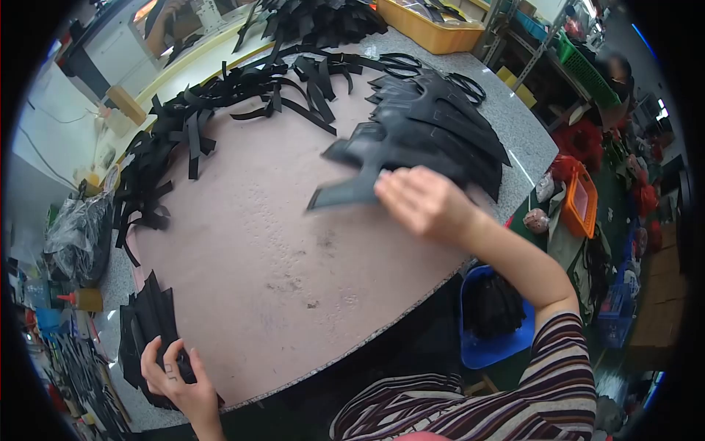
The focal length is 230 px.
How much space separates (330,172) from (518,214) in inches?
51.30

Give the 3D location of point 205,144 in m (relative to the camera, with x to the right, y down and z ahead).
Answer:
(-0.271, -0.147, 0.336)

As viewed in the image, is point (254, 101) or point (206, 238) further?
point (254, 101)

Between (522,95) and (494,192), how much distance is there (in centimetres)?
131.8

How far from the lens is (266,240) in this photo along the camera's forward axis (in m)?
0.331

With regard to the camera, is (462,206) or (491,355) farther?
(491,355)

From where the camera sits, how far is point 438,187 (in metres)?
0.238

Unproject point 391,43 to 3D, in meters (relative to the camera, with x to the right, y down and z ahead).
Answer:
(0.109, -0.485, 0.453)

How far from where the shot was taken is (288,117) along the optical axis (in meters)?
0.387

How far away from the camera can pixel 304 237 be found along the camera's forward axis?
33.4 centimetres

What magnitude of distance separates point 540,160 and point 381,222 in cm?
44.9

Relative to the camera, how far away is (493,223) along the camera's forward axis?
0.823 ft

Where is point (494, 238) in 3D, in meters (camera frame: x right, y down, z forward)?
(0.190, 0.020, 0.253)

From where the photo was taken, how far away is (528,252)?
0.245 metres

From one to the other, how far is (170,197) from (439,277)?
0.516 m

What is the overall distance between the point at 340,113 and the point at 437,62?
0.327m

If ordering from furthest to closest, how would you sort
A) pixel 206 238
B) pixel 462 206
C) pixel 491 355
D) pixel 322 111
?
pixel 491 355, pixel 322 111, pixel 206 238, pixel 462 206

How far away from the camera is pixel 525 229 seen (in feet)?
3.537

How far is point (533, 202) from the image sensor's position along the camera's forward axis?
3.724ft

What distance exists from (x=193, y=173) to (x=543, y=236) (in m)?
1.693

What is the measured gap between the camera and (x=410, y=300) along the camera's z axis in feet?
1.048

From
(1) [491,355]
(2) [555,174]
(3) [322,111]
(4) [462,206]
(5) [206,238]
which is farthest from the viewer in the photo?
(2) [555,174]

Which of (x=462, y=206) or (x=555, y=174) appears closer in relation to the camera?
(x=462, y=206)
